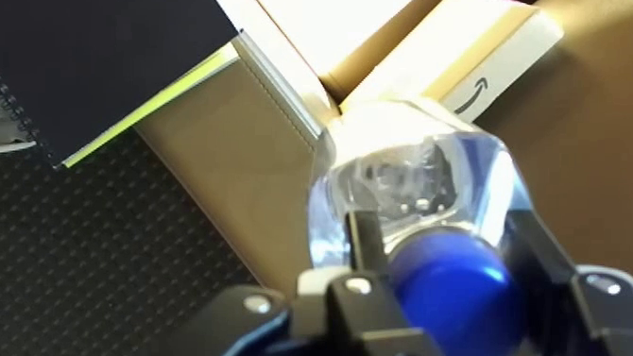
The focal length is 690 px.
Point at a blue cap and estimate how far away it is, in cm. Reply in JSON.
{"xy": [457, 300], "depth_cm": 15.1}
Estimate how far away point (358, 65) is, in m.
0.713
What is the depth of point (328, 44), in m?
0.710
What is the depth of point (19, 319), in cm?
119.6
